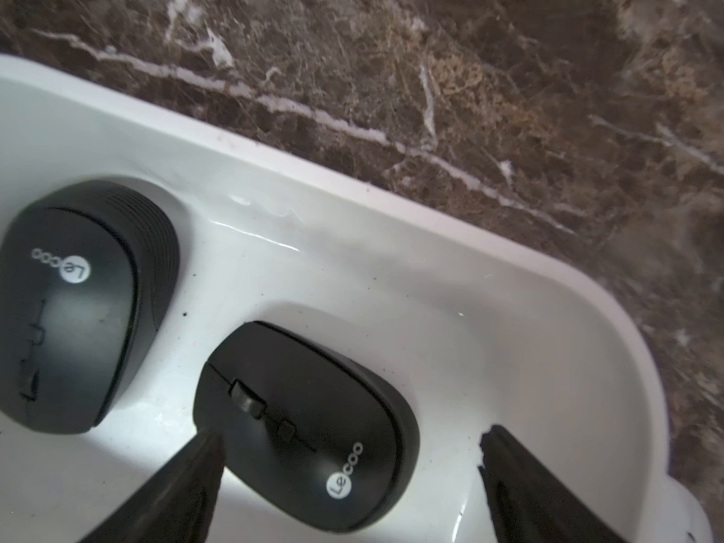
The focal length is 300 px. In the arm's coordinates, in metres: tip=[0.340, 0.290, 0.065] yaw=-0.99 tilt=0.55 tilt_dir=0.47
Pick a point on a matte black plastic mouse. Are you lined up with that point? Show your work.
Matte black plastic mouse: at (316, 425)
Going straight down, the gripper lands at: (346, 417)
Error right in the image ≈ -0.011 m
Error up in the image ≈ -0.002 m
Image right, in the arm's axes = (cos(yaw), sin(yaw)) = (cos(-0.99), sin(-0.99)) = (0.549, -0.836)
Image up, in the arm's axes = (-sin(yaw), cos(yaw)) = (0.836, 0.549)
Move = error right × image right + error up × image up = -0.011 × (0.549, -0.836) + (-0.002) × (0.836, 0.549) = (-0.008, 0.008) m
Goal = tip + move = (0.340, 0.290) + (-0.008, 0.008) = (0.332, 0.298) m
Distance to move = √((-0.008)² + 0.008²) = 0.011 m
Lined up (within 0.02 m)? 0.011 < 0.02, so yes
